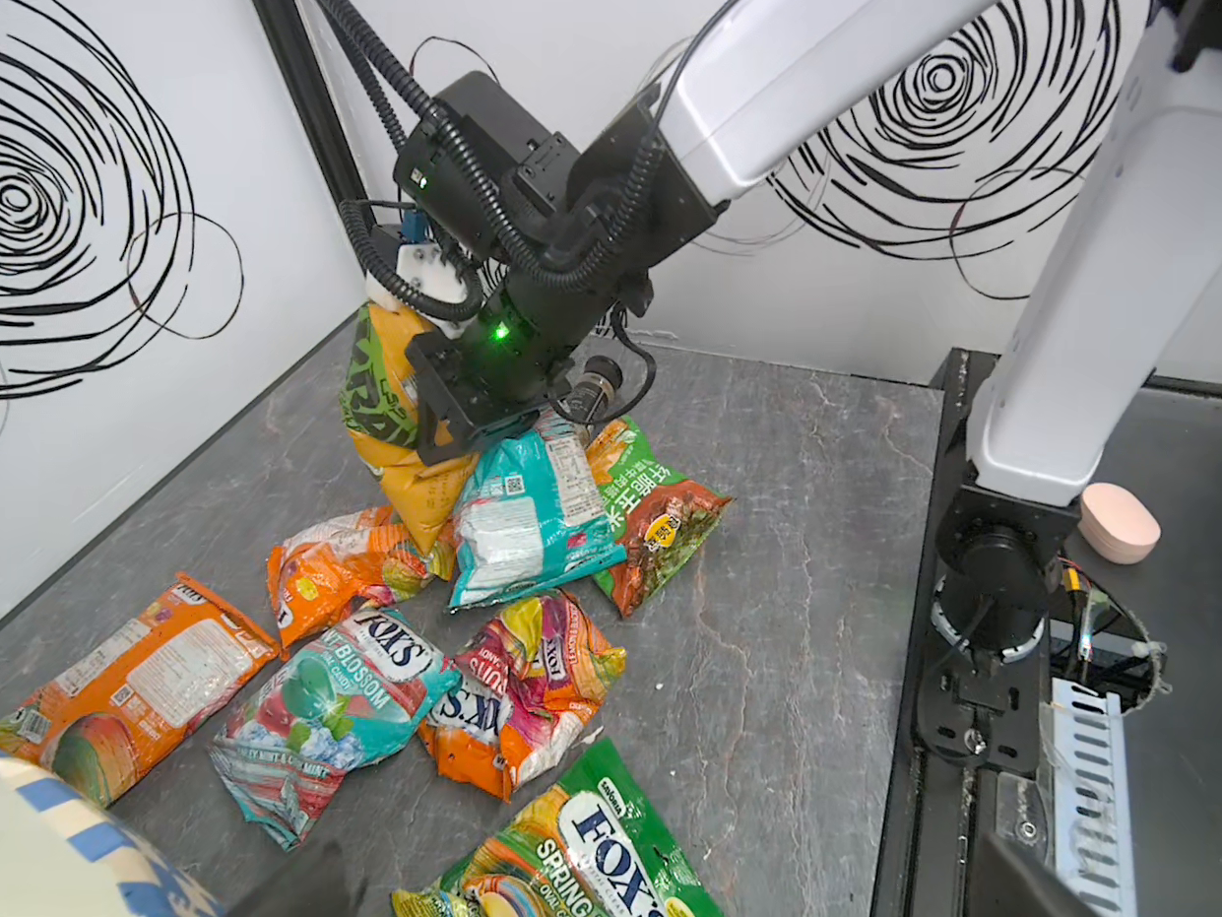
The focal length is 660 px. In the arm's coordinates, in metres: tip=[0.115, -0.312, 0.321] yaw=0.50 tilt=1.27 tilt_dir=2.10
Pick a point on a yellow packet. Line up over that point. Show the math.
Yellow packet: at (404, 459)
Going straight down, the gripper lands: below the image
Error right in the image ≈ -0.191 m
Error up in the image ≈ 0.310 m
Image right, in the arm's axes = (cos(yaw), sin(yaw)) = (cos(0.50), sin(0.50)) = (0.878, 0.479)
Image up, in the arm's axes = (-sin(yaw), cos(yaw)) = (-0.479, 0.878)
Move = error right · image right + error up · image up = -0.191 · (0.878, 0.479) + 0.310 · (-0.479, 0.878) = (-0.316, 0.181) m
New position = tip + move = (0.115, -0.312) + (-0.316, 0.181) = (-0.201, -0.131) m
Length of the move = √((-0.316)² + 0.181²) = 0.364 m
Lined up to begin with (within 0.02 m)? 0.364 ≥ 0.02, so no
